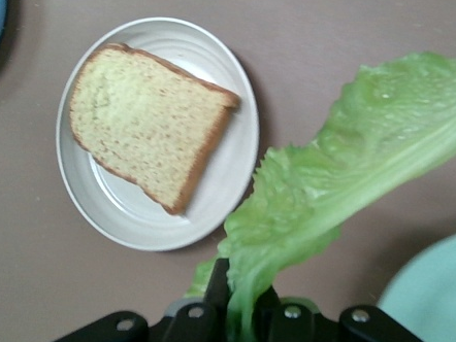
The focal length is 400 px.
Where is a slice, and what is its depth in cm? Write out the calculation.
Position in the image: (150, 121)
Edges: (114, 174), (171, 63)
Size in pixels = sqrt((171 - 114)^2 + (174 - 63)^2) = 125 px
Real size: about 11.0 cm
Distance = focal length * real size / size in pixels = 400 * 11.0 / 125 = 35.2 cm
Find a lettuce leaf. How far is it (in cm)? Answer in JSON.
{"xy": [414, 110], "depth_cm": 12.7}
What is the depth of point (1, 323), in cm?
41.4
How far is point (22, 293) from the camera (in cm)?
40.8
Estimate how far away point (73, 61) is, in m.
0.400
